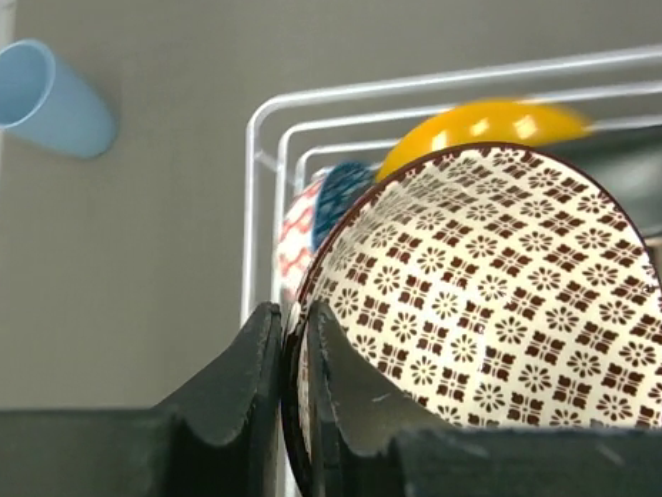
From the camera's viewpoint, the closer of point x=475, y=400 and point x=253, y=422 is point x=253, y=422.
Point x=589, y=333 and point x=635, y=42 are 339 mm apart.
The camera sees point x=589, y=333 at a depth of 178 mm.
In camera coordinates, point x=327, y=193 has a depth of 329 mm.
